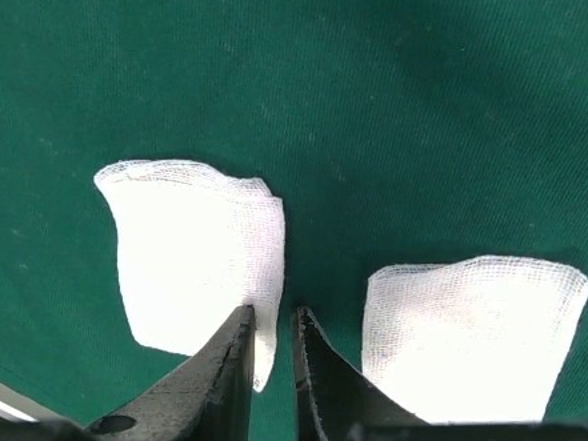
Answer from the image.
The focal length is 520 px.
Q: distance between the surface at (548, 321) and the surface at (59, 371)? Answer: 16.4 centimetres
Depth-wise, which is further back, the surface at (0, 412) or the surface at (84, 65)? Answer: the surface at (0, 412)
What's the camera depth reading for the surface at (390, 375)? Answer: 14.3 centimetres
